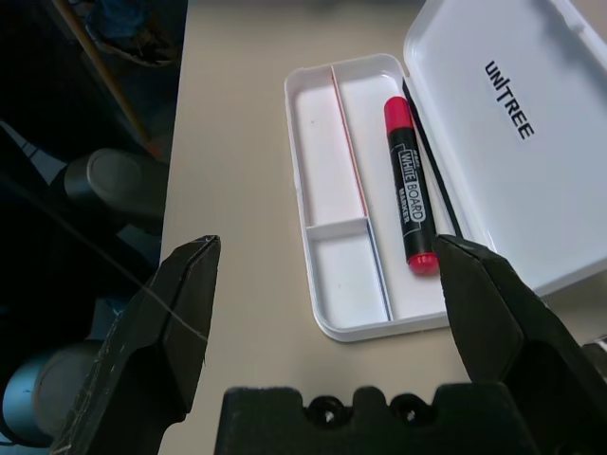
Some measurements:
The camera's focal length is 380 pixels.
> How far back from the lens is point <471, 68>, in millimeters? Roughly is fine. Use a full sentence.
The estimated depth of point <471, 68> from the camera is 213mm.
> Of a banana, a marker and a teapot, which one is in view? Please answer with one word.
Marker
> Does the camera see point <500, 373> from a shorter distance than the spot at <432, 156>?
Yes
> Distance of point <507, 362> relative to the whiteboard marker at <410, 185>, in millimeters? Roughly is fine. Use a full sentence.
A string stretched from the whiteboard marker at <410, 185> to point <507, 362> would measure 146mm.
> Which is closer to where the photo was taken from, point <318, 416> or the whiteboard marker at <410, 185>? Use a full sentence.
Measured from the camera, the closer of point <318, 416> and the whiteboard marker at <410, 185> is point <318, 416>.
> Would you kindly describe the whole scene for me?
An open white case with UNITREE printed on its lid rests on a table, with a marker lying inside it. Black gripper fingers reach in from the bottom of the view. The area to the left of the table is dark.
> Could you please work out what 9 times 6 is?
It is 54.
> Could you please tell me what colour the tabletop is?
The tabletop is beige.
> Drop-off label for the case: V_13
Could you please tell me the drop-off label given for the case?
The drop-off label for the case is V_13.
